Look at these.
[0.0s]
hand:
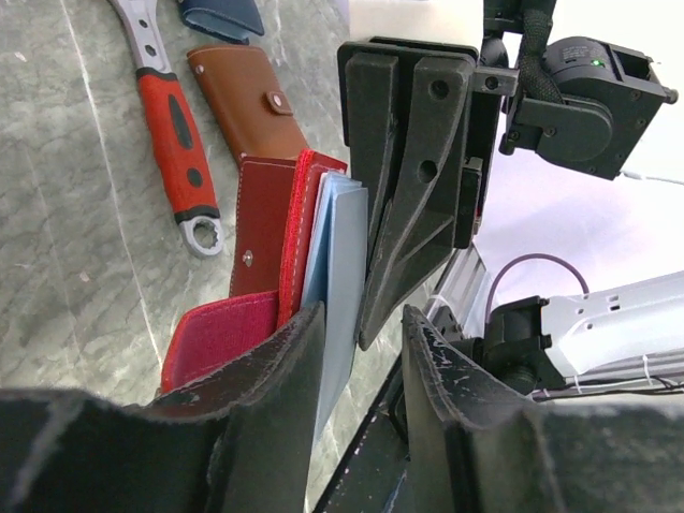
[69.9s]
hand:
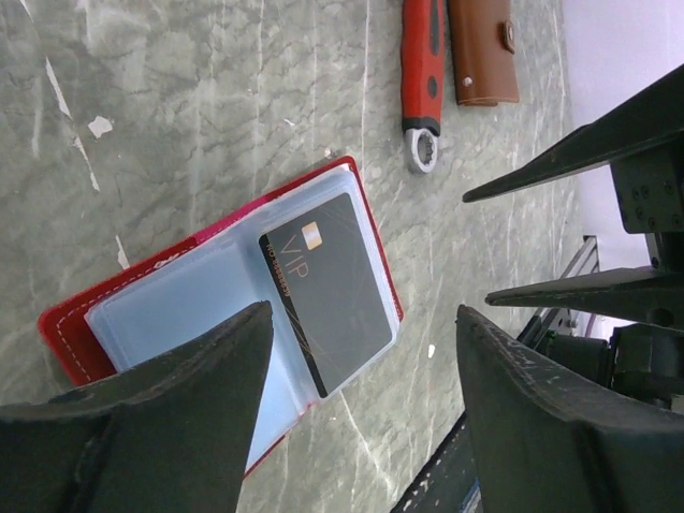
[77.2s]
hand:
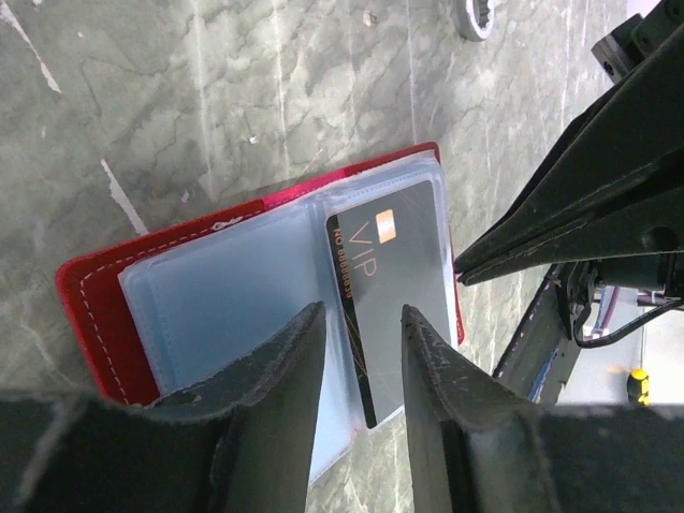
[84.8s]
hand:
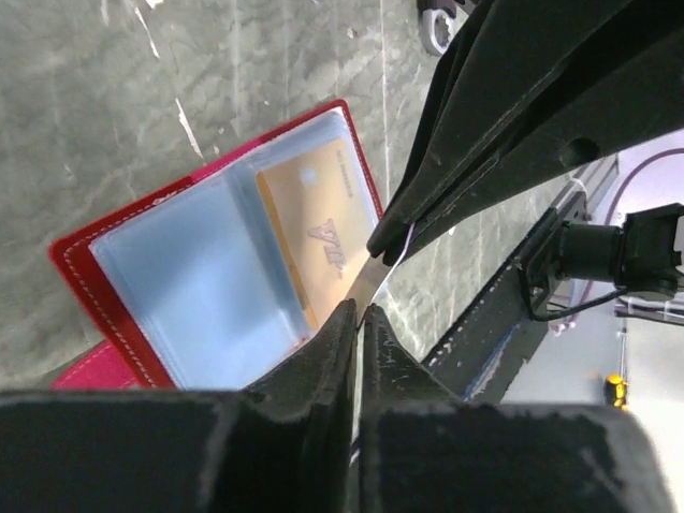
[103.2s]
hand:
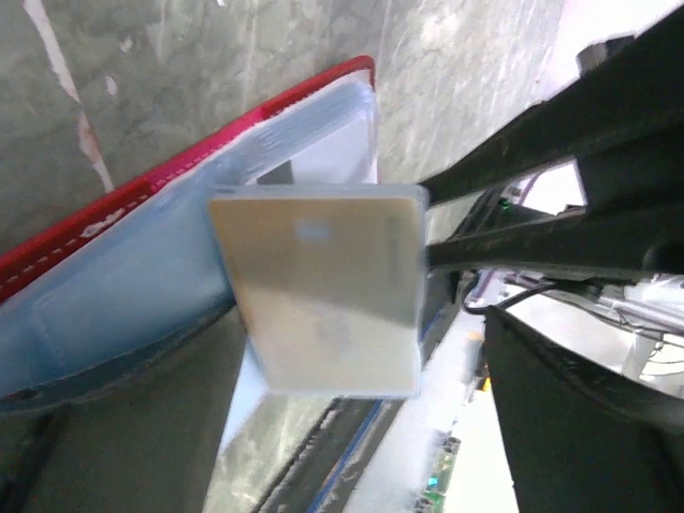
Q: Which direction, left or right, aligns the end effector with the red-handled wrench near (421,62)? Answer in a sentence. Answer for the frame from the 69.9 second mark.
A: With respect to the fingers, the red-handled wrench near (421,62) is located on the right.
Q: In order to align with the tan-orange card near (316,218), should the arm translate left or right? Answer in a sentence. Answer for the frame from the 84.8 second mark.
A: To grasp the tan-orange card near (316,218), the jaws have to slide left.
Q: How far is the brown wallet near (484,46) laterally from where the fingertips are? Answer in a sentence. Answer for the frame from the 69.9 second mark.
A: Laterally, the brown wallet near (484,46) lies away from the gripper tips by 0.080 m right.
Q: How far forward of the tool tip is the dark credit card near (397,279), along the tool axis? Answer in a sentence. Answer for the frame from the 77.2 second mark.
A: Ignoring sideways offset, the dark credit card near (397,279) is ahead of the fingertips along the approach axis by 0.024 m.
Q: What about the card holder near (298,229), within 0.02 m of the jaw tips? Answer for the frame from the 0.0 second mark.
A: nope
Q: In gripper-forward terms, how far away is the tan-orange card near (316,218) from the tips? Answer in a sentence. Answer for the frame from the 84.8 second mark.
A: The approach-axis offset between the TCP and the tan-orange card near (316,218) is 0.077 m.
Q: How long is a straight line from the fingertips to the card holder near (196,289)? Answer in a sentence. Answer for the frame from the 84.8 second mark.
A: The gap from the gripper tips to the card holder near (196,289) is around 0.080 m.
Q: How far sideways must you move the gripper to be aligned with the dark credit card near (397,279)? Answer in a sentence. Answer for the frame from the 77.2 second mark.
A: The sideways correction needed to align the end effector with the dark credit card near (397,279) is 0.012 m right.
